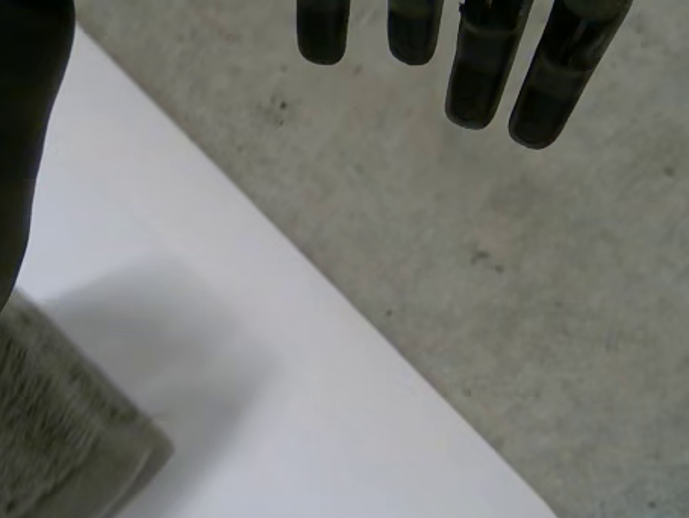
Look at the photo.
Need depth of the surface at column 76, row 176 from the camera.
Answer: approximately 33.8 centimetres
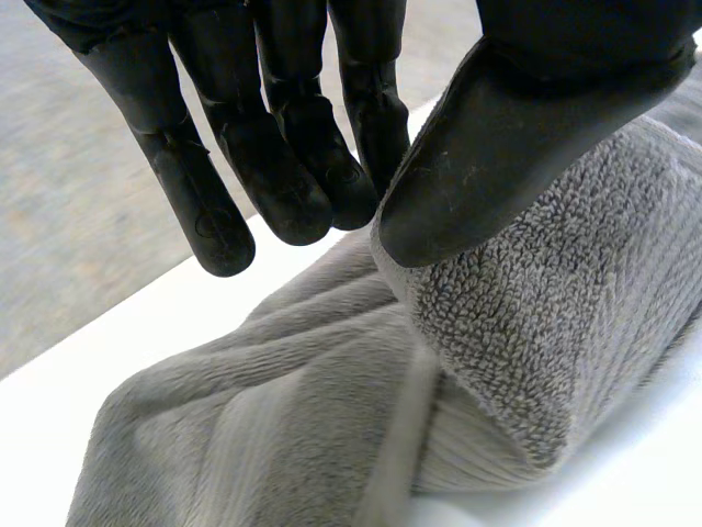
Need depth of the surface at column 160, row 350 from the camera.
Answer: approximately 46.7 centimetres
